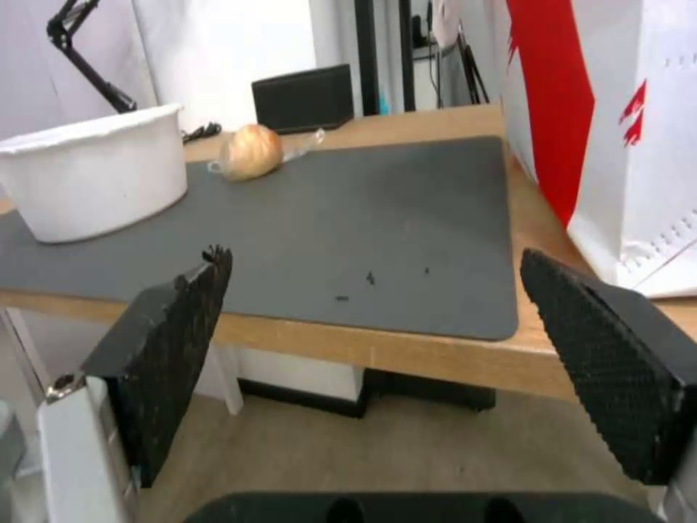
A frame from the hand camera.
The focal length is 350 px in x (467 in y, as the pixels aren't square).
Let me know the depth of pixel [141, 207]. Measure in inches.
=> 17.4 inches from the camera.
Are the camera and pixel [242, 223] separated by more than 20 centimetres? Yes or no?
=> Yes.
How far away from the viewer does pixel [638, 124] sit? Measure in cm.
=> Around 17.9 centimetres.
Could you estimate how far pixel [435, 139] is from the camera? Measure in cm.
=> Depth: 56.9 centimetres.
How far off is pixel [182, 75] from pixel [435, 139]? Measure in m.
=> Somewhere around 0.818 metres.
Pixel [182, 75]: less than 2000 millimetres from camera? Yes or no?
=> Yes.
